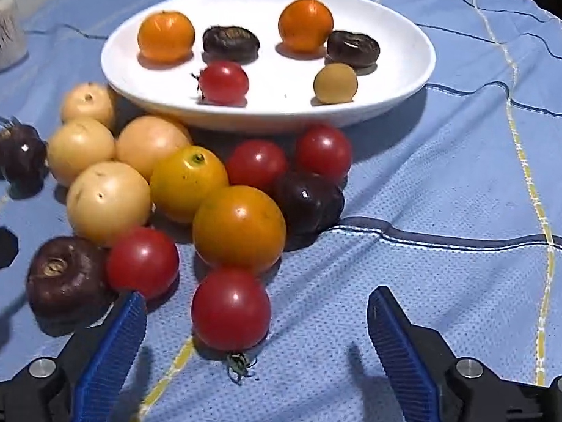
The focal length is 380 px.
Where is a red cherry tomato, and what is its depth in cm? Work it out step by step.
Pixel: (230, 304)
Opposite edges: (191, 310), (270, 310)
Size in the image = 270 - 191 = 79 px
Real size ≈ 2.8 cm
Depth = focal length * real size / size in the image = 380 * 2.8 / 79 = 13.5 cm
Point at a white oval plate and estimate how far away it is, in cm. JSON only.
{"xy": [400, 66], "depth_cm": 26.6}
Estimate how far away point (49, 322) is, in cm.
14.2
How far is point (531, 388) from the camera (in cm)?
6.4
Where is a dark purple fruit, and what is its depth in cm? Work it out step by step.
Pixel: (311, 202)
Opposite edges: (298, 172), (322, 230)
Size in the image = sqrt((322 - 298)^2 + (230 - 172)^2) = 63 px
Real size ≈ 2.8 cm
Depth = focal length * real size / size in the image = 380 * 2.8 / 63 = 16.9 cm
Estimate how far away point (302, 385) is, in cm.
12.4
